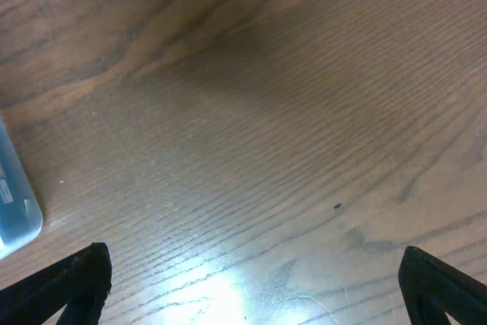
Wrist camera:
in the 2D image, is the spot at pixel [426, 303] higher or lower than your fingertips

lower

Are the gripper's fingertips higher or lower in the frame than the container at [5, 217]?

lower

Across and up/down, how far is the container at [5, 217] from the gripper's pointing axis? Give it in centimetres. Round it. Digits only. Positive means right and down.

-16, 4

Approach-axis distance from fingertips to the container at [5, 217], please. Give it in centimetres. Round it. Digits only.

8

